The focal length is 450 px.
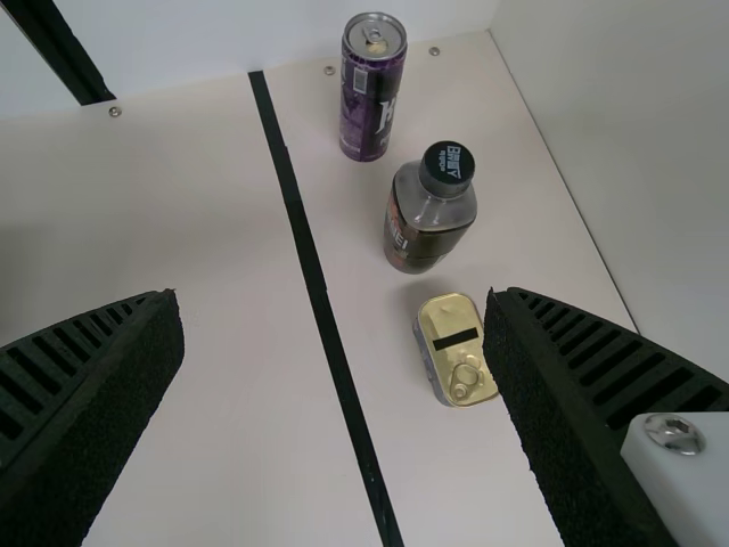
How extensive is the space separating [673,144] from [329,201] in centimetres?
32.4

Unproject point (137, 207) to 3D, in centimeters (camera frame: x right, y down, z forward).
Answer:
(-24.4, -6.9, 47.5)

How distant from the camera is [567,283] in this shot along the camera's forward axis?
0.481 metres

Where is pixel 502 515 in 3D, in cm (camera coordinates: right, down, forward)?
(12.4, 21.9, 40.0)

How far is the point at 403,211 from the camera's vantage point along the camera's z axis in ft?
1.187

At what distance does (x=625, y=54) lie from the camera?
397 millimetres

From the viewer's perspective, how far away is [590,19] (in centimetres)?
42.5

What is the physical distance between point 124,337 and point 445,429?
15.07 inches

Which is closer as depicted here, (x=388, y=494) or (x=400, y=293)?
(x=388, y=494)

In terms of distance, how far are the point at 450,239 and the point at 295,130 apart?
247 mm

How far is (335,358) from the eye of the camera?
43.6cm

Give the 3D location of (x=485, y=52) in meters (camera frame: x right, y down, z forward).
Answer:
(0.157, -0.287, 0.580)

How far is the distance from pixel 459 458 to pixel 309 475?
139 mm

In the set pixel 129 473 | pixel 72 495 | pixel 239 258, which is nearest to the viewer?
pixel 72 495

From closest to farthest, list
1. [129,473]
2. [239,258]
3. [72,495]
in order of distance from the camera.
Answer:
[72,495]
[129,473]
[239,258]

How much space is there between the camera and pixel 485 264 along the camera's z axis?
18.93 inches

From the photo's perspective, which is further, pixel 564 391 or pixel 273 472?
pixel 273 472

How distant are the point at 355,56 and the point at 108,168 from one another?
1.000 ft

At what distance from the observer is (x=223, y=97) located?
529mm

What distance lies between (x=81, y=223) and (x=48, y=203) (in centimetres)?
4.5

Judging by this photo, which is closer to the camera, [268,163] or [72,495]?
[72,495]

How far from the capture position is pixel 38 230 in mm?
459

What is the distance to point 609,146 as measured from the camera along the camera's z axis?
44.2 cm
